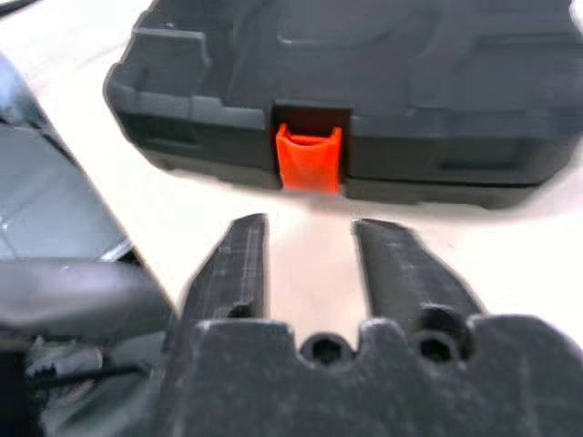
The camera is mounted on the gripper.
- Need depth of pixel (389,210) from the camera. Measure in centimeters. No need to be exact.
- Estimated at 18 centimeters.
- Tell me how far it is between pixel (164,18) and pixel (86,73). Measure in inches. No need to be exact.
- Roughly 5 inches in a straight line.
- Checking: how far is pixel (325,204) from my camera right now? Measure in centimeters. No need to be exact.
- Roughly 19 centimeters from the viewpoint.
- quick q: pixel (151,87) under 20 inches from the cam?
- Yes.
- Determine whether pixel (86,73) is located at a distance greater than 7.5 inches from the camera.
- Yes.
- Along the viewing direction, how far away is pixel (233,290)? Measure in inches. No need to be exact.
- Somewhere near 3 inches.
